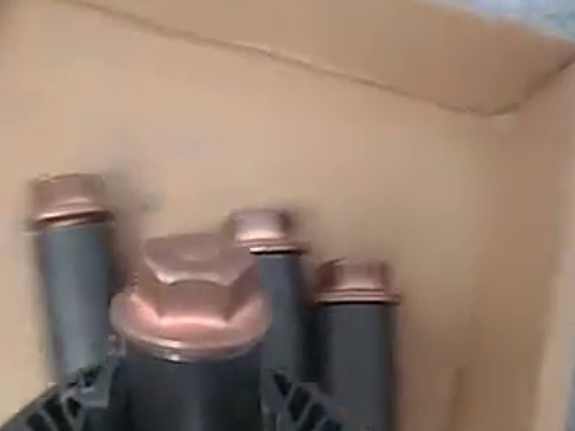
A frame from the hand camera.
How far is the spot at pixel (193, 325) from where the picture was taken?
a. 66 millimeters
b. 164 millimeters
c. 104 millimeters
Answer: c.
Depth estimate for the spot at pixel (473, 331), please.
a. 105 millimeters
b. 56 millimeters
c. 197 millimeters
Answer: c.
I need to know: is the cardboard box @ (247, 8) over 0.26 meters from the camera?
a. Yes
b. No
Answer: b.
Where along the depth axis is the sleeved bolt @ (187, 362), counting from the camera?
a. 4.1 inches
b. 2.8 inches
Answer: a.
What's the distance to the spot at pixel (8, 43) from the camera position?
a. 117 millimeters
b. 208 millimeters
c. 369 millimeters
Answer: b.
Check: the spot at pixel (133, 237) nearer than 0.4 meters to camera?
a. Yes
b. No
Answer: a.
